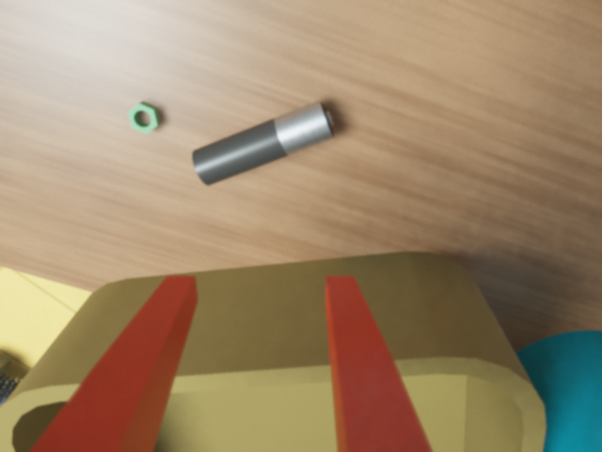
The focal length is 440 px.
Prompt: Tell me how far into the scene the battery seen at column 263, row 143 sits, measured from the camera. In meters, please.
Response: ~0.153 metres

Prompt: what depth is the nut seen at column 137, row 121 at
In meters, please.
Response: ~0.163 metres

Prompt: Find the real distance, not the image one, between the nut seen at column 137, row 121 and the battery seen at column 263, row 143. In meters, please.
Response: ~0.049 metres

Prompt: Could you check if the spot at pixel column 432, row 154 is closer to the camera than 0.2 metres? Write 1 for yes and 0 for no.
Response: 1

